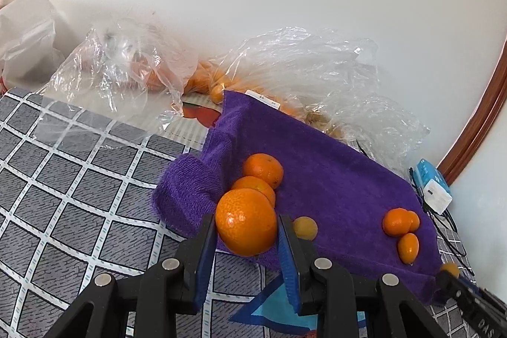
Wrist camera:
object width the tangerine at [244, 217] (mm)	30
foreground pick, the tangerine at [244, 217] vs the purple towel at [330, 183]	tangerine
